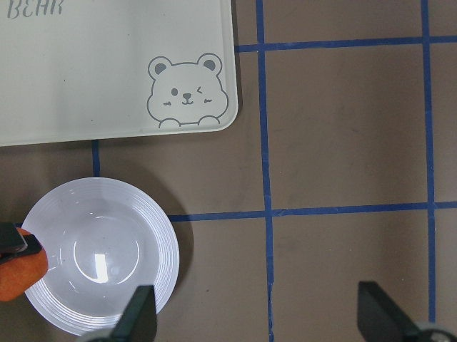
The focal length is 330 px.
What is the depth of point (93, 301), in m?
0.473
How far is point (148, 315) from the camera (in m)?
0.133
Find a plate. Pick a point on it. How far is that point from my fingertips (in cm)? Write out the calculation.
Where the fingertips would meet: at (255, 292), depth ~ 16.0 cm
Plate: at (107, 238), depth ~ 47.5 cm
Forward = object depth - fingertip depth = 47.5 - 16.0 = 31.5 cm
Right of the fingertips ~ -19.1 cm
Down from the fingertips ~ 4.0 cm
Straight-line distance = sqrt(forward**2 + right**2 + down**2) = sqrt(31.5**2 + (-19.1)**2 + 4.0**2) = 37.1 cm
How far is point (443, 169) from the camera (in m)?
0.479
